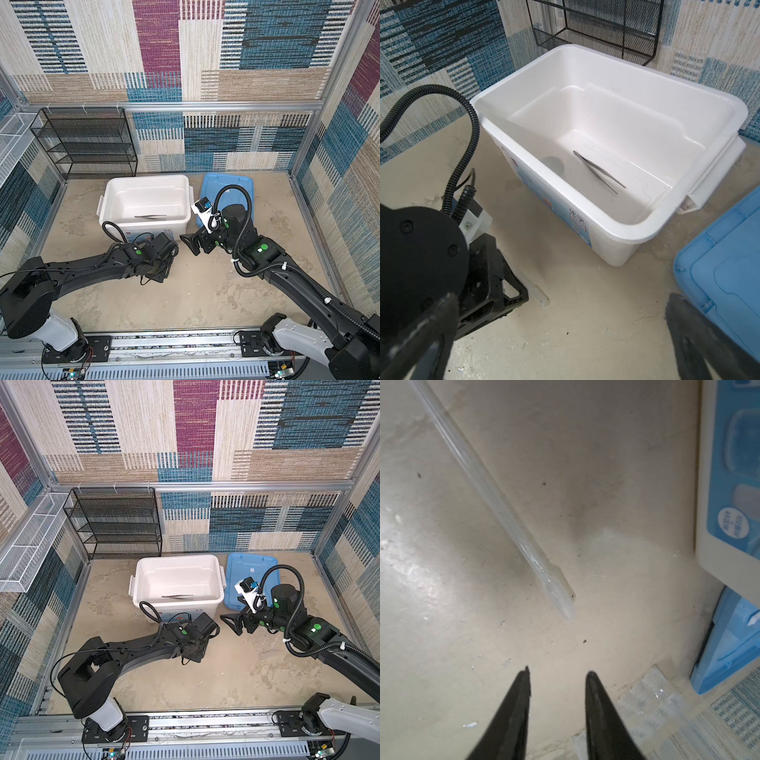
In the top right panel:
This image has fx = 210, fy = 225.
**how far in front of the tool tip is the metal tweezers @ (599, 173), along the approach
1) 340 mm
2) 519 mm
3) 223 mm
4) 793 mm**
1

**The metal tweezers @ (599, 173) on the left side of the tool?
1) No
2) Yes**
1

